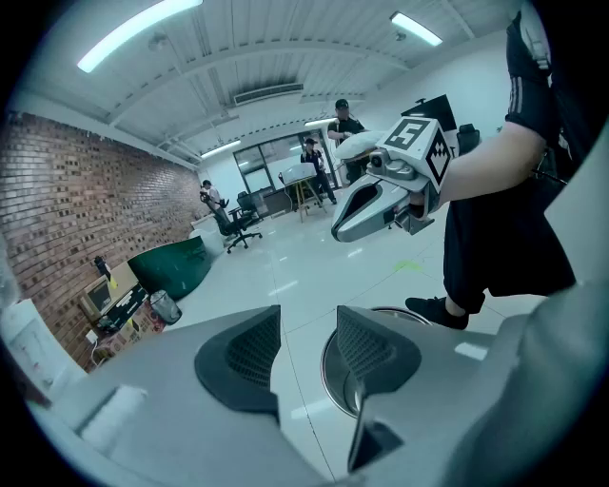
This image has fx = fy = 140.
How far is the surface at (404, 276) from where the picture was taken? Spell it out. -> seven hundred eight millimetres
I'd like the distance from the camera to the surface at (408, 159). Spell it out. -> one hundred thirty-nine millimetres
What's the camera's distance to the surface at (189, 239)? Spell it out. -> one thousand five hundred ninety-four millimetres
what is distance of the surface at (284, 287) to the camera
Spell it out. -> one thousand four millimetres
